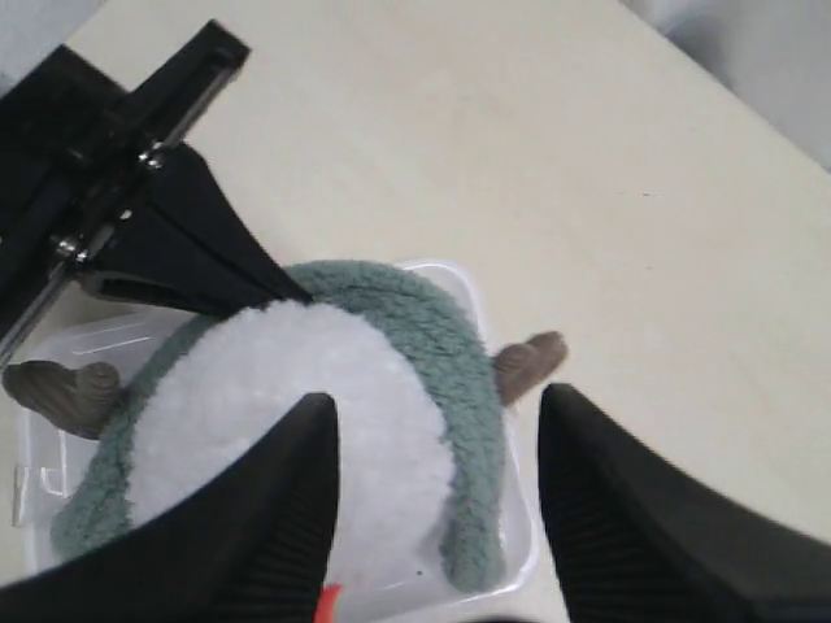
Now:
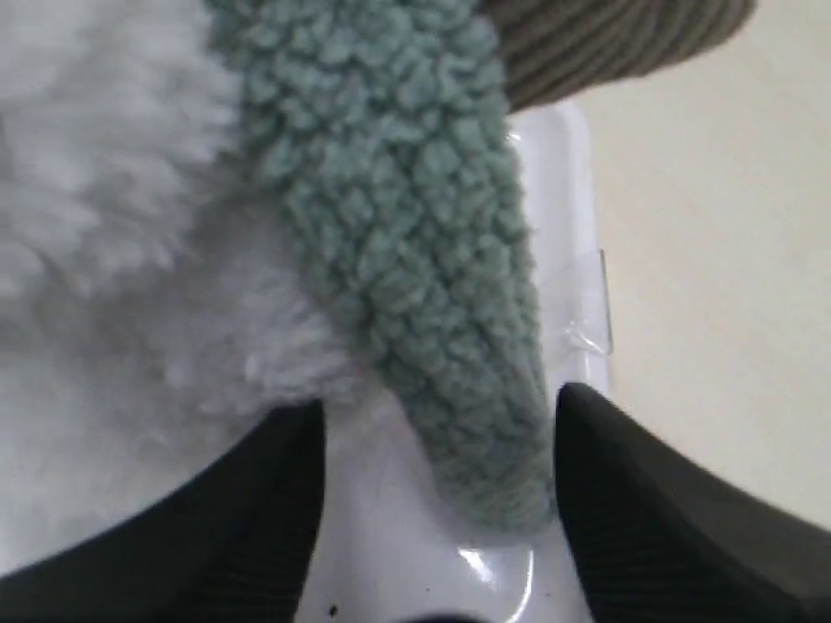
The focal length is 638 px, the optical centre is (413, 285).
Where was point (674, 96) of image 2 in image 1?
[518, 239]
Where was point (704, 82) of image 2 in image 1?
[532, 226]
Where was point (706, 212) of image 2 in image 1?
[547, 310]
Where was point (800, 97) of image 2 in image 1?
[580, 228]
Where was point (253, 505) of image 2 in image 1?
on the gripper
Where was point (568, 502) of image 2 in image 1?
on the gripper
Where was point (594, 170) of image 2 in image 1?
[487, 296]
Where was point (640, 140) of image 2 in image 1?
[507, 272]
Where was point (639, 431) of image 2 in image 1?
on the gripper
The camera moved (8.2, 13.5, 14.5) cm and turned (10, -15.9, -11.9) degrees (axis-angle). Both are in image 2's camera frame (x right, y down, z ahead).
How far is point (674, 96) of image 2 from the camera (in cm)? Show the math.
Same point in image 1: (518, 239)
Lens distortion: small
Corrected for the turn = (518, 239) rotated by (-10, 15.9, 11.9) degrees = (710, 396)
Disparity in y = 396 − 96 = 300 px
Pixels from centre = 396 − 285 = 111 px
Depth = (focal length × move down − pixels from centre × move ahead) ÷ disparity = (638 × 13.5 − 111 × 14.5) ÷ 300 = (8613 − 1609.5) ÷ 300 = 7003.5 ÷ 300 = 23.3 cm
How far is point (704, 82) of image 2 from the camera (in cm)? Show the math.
Same point in image 1: (532, 226)
Lens distortion: small
Corrected for the turn = (532, 226) rotated by (-10, 15.9, 11.9) degrees = (729, 386)
Disparity in y = 386 − 82 = 304 px
Pixels from centre = 386 − 285 = 101 px
Depth = (focal length × move down − pixels from centre × move ahead) ÷ disparity = (638 × 13.5 − 101 × 14.5) ÷ 304 = (8613 − 1464.5) ÷ 304 = 7148.5 ÷ 304 = 23.5 cm
